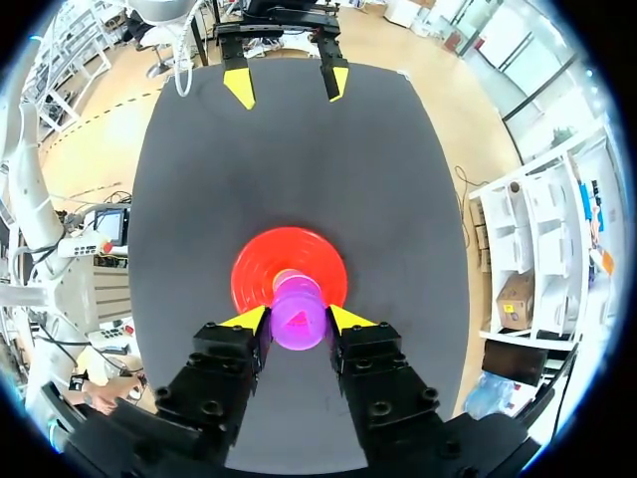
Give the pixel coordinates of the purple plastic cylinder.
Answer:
(300, 312)

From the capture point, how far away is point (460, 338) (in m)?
0.315

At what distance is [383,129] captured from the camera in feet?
1.213

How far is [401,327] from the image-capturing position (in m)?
0.312

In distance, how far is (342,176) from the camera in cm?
34.4

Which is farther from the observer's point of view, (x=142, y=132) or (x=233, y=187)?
(x=142, y=132)

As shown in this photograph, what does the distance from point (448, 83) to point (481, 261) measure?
191.4cm

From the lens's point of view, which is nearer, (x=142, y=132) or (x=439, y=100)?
(x=142, y=132)

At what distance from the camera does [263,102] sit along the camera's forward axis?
35.6 centimetres

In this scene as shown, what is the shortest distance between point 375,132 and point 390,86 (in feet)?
0.603

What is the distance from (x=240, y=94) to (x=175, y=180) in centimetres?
24.8

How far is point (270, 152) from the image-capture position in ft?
1.113

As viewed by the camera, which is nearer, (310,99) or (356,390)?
(356,390)

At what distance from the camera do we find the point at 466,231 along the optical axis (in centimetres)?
115.1

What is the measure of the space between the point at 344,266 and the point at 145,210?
1.196 ft

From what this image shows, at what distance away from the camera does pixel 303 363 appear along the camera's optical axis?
0.288 metres

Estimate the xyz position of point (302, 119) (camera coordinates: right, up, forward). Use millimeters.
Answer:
(-7, 212, 356)

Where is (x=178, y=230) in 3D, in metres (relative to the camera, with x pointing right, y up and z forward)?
(-0.210, 0.004, 0.303)
